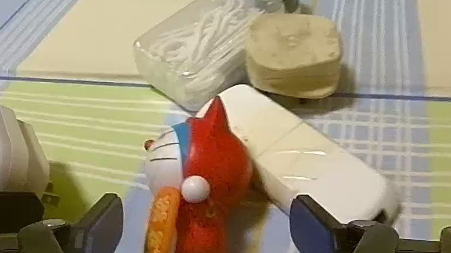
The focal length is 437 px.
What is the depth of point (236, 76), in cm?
24.5
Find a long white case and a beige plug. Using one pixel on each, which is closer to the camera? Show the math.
Long white case: pixel (316, 162), depth ≈ 18.4 cm
Beige plug: pixel (291, 52), depth ≈ 21.4 cm
Depths: 18.4 < 21.4
Answer: long white case
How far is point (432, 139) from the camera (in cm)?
19.7
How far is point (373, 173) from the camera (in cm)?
17.3
